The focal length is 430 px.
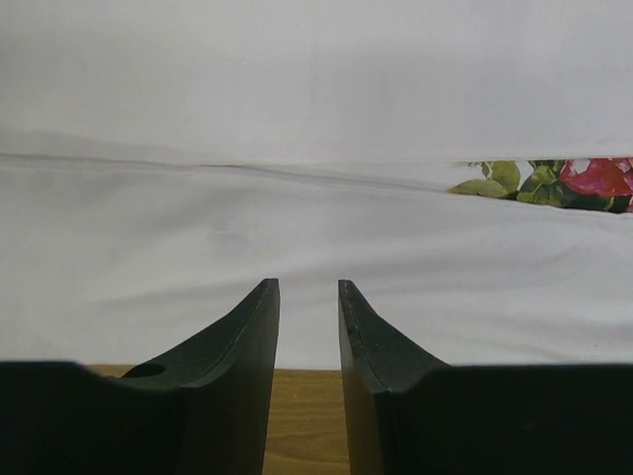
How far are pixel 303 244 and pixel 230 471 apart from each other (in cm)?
14.7

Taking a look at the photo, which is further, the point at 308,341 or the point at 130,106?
the point at 308,341

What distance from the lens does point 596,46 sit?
0.20m

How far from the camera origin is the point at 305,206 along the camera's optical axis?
0.21m

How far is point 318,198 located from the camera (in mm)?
212

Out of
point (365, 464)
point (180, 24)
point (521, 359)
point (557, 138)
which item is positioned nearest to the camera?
point (365, 464)

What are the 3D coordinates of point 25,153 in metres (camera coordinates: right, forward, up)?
(-0.135, 0.200, 0.039)

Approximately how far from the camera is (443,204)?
8.40 inches

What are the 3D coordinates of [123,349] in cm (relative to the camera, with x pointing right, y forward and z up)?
(-10.3, 23.0, -6.0)

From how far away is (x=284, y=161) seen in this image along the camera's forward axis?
0.678 ft

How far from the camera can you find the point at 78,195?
0.21m

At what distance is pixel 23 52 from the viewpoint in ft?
0.62

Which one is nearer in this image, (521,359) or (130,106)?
(130,106)

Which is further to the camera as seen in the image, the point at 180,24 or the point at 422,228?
the point at 422,228

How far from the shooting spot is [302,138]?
8.02 inches

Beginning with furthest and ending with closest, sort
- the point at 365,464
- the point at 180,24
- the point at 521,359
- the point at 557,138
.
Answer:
the point at 521,359 > the point at 557,138 > the point at 180,24 > the point at 365,464

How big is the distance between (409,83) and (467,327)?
13.2 cm

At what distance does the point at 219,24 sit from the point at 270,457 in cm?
23.6

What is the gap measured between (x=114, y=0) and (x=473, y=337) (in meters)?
0.24

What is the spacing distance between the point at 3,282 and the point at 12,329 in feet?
0.09

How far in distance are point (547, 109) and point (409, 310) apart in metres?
0.12

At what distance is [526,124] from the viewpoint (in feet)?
0.68

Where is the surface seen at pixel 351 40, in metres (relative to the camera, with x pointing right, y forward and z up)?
(0.016, 0.192, 0.089)
